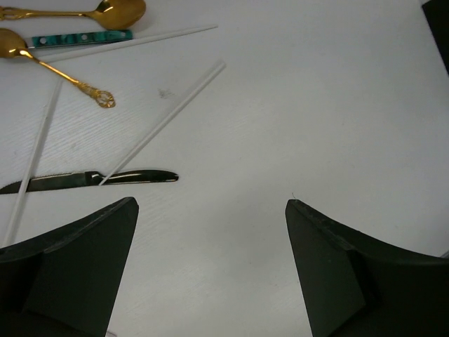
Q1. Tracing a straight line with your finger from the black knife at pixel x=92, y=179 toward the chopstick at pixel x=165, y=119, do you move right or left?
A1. right

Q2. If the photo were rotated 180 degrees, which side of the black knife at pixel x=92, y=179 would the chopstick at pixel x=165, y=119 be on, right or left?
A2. left

